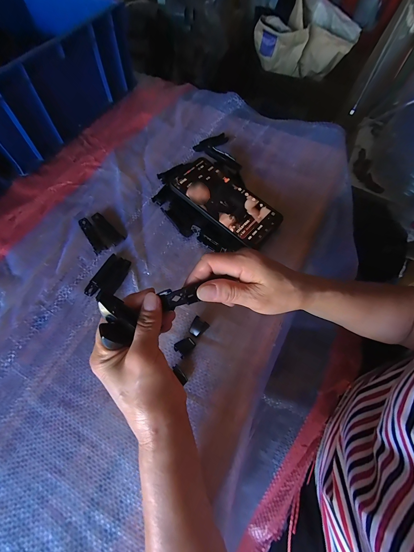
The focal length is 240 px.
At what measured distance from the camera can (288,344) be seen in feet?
1.265

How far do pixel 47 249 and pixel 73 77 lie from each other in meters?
0.293

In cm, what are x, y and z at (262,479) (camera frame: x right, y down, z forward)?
(7.3, 26.7, 31.8)

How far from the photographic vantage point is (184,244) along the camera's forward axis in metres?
0.354

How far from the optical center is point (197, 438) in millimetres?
246

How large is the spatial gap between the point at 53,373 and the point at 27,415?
0.045 metres

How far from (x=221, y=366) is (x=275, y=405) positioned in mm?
120

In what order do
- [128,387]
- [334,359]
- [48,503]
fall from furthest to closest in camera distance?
[334,359] → [48,503] → [128,387]

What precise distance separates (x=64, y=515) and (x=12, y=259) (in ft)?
0.996

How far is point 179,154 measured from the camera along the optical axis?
43.5cm

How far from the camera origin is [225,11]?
2.698ft

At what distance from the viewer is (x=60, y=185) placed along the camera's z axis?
396 mm

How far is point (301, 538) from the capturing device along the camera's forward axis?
32.4 cm

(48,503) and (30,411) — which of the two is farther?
(30,411)

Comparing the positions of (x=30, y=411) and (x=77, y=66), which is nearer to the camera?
(x=30, y=411)

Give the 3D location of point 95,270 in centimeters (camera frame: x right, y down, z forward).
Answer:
(-15.4, -0.7, 33.5)

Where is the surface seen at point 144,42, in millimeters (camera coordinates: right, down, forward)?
(-160, -591, 617)

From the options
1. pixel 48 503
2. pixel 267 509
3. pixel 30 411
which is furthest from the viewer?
pixel 267 509

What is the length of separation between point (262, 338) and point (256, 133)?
1.246 feet

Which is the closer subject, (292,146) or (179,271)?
(179,271)

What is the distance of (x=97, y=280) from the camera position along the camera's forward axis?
0.319 m

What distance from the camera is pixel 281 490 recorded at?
0.318 metres

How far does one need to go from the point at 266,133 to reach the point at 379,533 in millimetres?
530
